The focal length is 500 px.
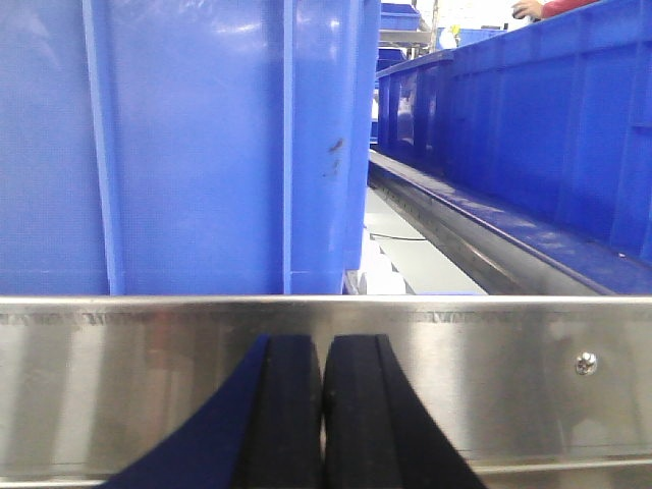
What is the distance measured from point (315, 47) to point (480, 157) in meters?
0.345

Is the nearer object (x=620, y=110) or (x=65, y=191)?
(x=65, y=191)

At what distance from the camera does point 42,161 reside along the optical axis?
0.201 m

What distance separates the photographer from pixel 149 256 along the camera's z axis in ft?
0.704

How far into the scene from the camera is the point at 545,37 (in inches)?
15.43

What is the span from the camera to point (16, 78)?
19.2cm

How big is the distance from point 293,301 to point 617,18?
267 mm

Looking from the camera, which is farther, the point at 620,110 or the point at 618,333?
the point at 620,110

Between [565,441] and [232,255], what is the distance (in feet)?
0.542

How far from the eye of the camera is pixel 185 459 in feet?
0.220

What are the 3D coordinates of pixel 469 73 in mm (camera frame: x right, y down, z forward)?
(164, -157, 534)

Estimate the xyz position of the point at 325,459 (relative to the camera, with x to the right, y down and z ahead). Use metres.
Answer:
(0.002, 0.034, 0.071)

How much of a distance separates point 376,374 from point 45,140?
16.9 cm

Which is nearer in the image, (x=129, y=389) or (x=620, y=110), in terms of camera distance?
(x=129, y=389)

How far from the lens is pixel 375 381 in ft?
0.290

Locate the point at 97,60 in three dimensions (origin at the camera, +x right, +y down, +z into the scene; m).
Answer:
(-0.078, -0.058, 0.182)

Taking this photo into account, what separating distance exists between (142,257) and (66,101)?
0.068m

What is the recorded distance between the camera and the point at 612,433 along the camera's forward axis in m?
0.219

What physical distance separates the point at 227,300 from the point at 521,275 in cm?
19.8

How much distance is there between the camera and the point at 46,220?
0.207 meters

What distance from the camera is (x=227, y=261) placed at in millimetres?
220
